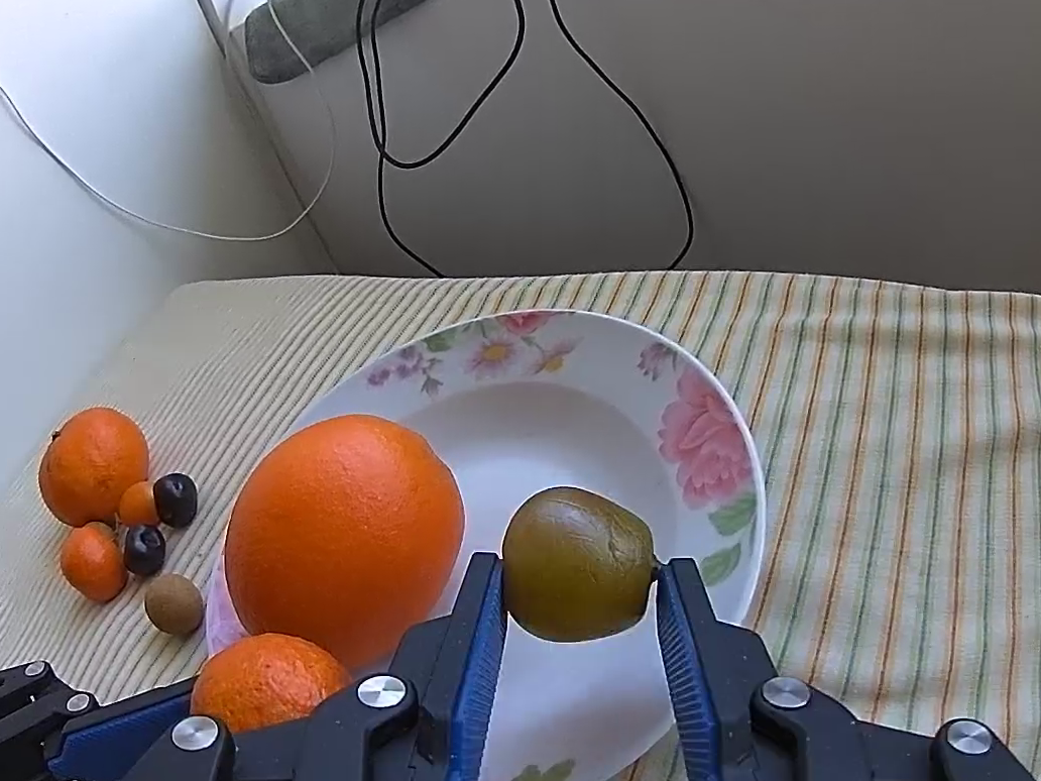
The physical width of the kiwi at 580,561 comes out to 2.9 centimeters.
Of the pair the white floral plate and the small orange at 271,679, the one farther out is the white floral plate.
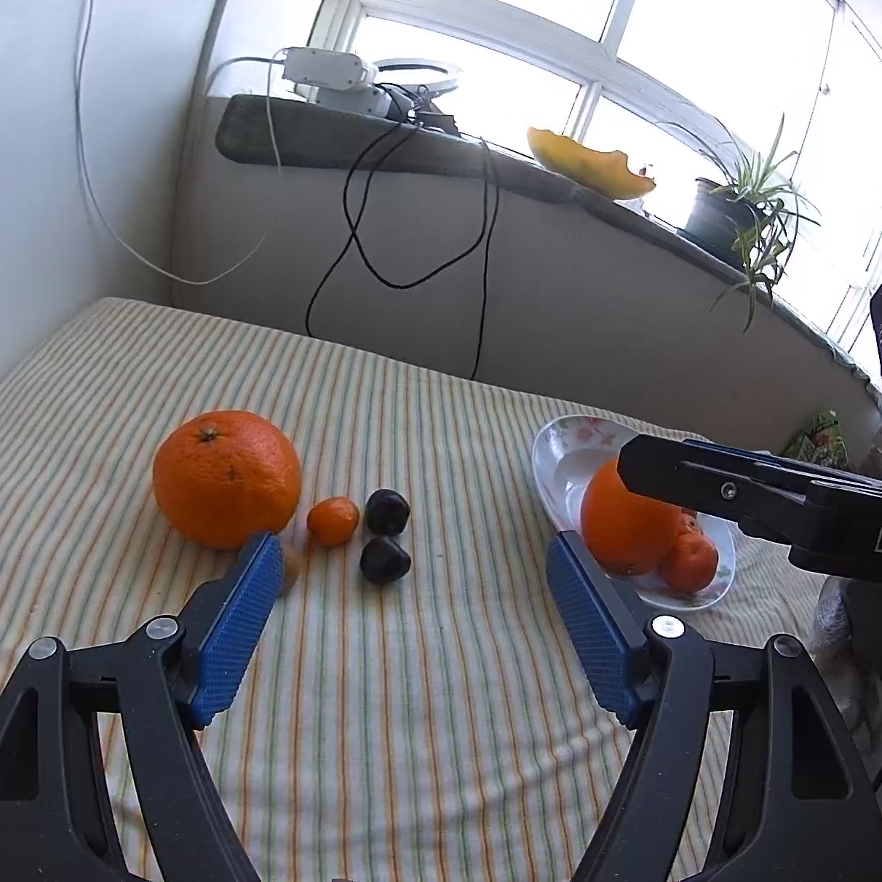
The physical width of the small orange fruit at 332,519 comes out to 2.8 centimeters.
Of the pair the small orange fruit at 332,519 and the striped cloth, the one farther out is the small orange fruit.
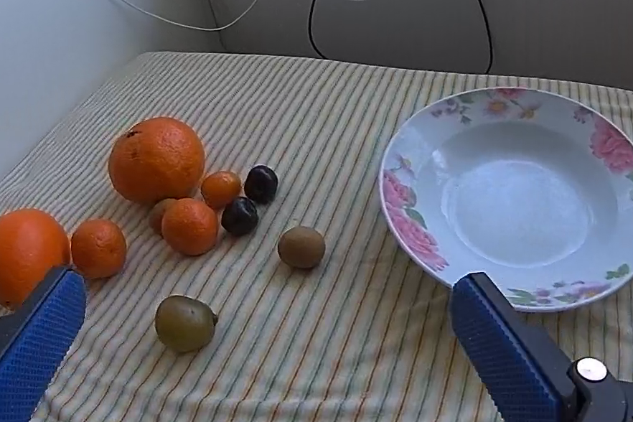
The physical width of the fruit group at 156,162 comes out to 7.2 centimeters.
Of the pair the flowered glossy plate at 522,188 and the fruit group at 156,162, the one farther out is the fruit group.
